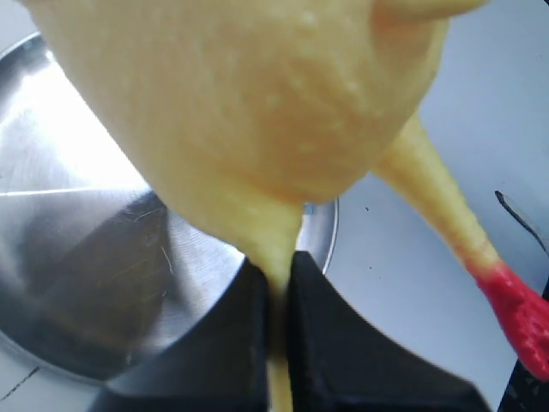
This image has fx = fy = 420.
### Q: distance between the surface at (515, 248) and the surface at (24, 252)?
417 mm

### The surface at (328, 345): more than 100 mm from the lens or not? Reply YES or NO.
NO

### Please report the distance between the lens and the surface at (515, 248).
417 mm

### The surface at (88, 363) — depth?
241 mm

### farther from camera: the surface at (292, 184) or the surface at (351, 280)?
The surface at (351, 280)

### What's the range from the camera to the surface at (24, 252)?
249 mm

